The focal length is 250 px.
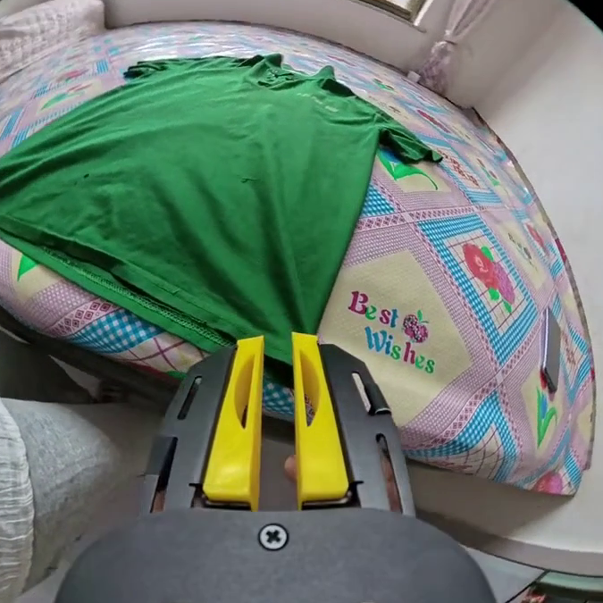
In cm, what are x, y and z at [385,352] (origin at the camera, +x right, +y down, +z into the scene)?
(9.5, 5.5, 27.2)

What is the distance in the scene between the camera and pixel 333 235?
291 millimetres

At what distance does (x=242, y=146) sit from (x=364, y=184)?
0.177m

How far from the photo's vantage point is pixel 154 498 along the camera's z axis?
0.045m

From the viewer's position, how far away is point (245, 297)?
0.759 ft

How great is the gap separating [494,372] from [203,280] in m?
0.418

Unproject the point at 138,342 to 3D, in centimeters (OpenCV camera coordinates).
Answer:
(-14.2, 3.2, 19.0)

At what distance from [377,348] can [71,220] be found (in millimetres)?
380

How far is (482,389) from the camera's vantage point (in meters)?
0.303

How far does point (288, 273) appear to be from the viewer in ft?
0.826

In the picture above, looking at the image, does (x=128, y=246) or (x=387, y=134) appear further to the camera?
(x=387, y=134)

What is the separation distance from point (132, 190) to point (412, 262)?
0.358 metres

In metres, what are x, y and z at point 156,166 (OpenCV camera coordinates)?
(-0.171, -0.173, 0.259)

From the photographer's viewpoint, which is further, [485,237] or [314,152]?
[485,237]

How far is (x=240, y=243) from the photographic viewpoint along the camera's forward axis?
0.252 metres

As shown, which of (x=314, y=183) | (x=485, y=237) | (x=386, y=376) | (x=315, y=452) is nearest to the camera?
(x=315, y=452)

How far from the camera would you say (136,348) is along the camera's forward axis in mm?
191

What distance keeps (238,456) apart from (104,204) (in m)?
0.308

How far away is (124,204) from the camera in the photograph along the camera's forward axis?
23.1 centimetres

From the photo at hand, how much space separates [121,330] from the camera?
0.187 m

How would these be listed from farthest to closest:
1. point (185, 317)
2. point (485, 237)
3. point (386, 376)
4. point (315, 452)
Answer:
point (485, 237) > point (386, 376) > point (185, 317) > point (315, 452)

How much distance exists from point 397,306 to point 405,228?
5.33 inches
